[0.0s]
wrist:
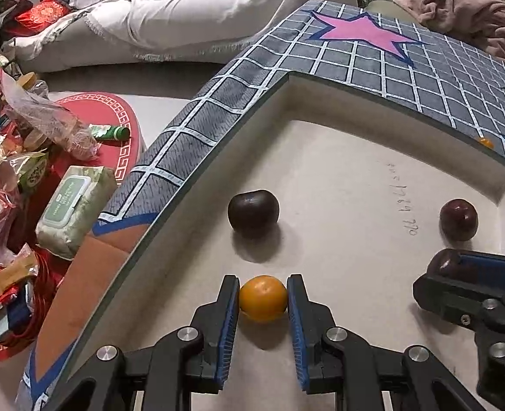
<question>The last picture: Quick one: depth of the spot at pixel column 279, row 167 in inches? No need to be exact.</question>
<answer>7 in</answer>
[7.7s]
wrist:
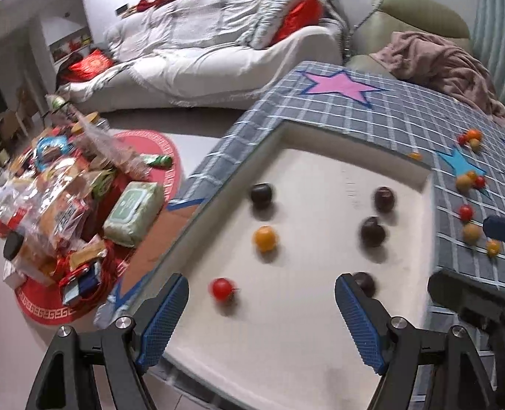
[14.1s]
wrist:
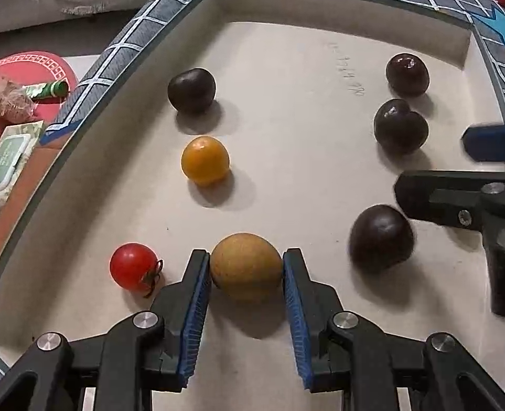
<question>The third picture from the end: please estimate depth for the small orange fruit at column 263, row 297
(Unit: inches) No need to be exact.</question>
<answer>4 in</answer>
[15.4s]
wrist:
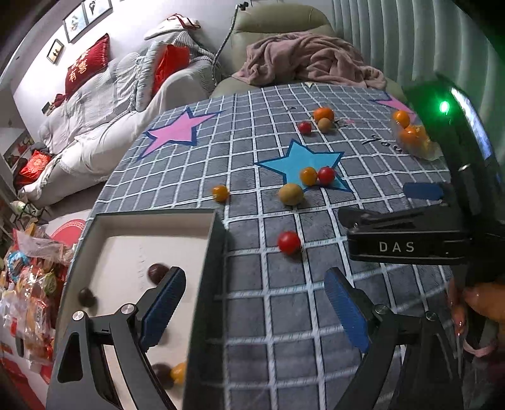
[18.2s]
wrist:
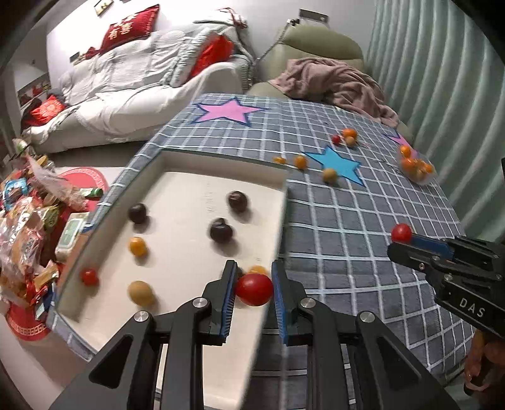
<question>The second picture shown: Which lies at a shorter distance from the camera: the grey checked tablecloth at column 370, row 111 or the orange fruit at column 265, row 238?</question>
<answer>The orange fruit</answer>
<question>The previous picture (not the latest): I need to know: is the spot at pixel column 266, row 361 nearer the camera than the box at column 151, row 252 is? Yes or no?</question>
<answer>Yes</answer>
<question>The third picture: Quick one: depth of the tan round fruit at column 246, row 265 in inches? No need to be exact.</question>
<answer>4 in</answer>
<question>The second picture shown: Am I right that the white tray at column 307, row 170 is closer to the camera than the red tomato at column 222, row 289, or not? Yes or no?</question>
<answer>No</answer>
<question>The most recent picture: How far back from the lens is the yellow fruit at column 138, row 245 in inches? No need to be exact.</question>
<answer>7 in</answer>
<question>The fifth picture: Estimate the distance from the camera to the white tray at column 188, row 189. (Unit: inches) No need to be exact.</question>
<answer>11 in</answer>
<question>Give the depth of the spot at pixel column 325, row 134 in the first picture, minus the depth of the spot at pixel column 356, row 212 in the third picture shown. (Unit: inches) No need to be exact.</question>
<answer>2 in</answer>
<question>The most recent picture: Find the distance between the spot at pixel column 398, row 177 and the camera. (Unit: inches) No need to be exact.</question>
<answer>14 in</answer>
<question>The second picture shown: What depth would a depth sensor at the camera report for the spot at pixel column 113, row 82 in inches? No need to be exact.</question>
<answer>53 in</answer>
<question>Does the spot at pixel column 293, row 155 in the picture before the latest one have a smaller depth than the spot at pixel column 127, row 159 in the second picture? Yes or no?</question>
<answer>Yes</answer>
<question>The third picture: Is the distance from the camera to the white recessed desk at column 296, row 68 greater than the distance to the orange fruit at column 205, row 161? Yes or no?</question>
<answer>Yes</answer>
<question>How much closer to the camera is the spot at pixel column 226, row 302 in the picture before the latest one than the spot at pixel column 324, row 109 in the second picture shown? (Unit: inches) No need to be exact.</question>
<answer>8 in</answer>
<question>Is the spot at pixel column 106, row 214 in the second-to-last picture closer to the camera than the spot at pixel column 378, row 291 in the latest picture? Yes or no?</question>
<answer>No</answer>
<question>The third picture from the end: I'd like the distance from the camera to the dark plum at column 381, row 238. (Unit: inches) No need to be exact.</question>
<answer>5 in</answer>
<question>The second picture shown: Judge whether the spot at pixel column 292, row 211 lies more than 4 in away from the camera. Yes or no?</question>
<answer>Yes</answer>
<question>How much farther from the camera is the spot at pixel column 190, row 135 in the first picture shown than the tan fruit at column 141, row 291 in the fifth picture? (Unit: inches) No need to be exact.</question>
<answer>2 in</answer>
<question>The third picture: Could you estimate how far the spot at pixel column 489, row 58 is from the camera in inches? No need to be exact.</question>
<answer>6 in</answer>
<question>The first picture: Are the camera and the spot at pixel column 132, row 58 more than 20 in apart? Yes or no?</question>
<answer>Yes</answer>
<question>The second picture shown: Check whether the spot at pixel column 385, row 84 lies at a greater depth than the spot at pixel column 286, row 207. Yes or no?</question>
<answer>Yes</answer>
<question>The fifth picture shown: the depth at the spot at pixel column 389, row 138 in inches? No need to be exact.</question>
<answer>20 in</answer>
